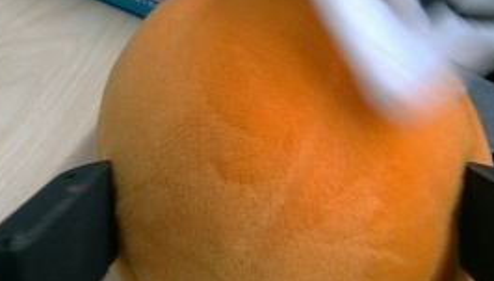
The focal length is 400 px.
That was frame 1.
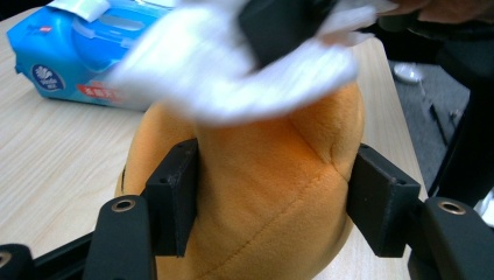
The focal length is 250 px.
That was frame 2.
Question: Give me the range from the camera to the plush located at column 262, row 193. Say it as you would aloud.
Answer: eight centimetres

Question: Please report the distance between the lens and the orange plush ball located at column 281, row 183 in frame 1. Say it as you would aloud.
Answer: eight centimetres

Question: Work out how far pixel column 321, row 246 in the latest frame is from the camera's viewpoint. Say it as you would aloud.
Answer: eight centimetres

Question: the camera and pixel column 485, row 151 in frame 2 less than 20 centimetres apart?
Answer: no

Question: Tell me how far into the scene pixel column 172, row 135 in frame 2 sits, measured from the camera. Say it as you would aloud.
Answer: ten centimetres

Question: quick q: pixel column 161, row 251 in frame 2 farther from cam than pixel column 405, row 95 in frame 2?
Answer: no

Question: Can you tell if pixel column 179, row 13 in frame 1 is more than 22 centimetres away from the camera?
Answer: no

